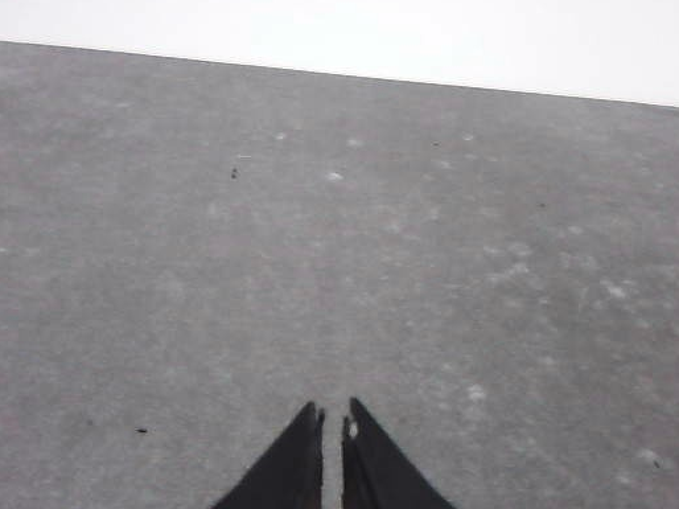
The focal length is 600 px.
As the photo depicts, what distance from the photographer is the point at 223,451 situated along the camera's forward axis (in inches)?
9.62

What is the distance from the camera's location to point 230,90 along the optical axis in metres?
0.622

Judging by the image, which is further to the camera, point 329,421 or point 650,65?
point 650,65

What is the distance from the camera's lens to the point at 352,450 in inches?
4.02

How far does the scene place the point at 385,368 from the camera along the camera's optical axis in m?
0.297

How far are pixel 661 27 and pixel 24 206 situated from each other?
67.4 centimetres

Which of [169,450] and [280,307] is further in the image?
[280,307]

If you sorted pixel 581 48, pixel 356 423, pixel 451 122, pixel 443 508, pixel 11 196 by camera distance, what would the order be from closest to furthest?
pixel 443 508 → pixel 356 423 → pixel 11 196 → pixel 451 122 → pixel 581 48

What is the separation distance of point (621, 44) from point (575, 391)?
542 millimetres

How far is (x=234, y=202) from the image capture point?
1.390ft

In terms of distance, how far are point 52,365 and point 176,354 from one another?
55 mm

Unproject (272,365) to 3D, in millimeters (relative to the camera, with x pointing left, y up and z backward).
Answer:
(33, -54, -290)

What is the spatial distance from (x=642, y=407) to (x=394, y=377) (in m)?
0.122

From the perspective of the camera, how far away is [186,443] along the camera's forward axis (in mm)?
246

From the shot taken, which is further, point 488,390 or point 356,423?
point 488,390

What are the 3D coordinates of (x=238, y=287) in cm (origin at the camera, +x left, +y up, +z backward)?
(5.8, -1.9, -34.1)

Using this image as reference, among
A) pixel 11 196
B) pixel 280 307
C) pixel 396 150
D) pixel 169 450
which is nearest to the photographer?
pixel 169 450

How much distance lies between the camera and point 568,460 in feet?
0.854

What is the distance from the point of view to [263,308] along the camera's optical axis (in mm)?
326

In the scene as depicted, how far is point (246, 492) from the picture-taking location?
0.285 feet

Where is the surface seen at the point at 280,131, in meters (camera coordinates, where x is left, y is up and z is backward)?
(0.053, 0.110, -0.544)

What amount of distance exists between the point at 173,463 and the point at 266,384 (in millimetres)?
57

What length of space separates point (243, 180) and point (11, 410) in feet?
0.809
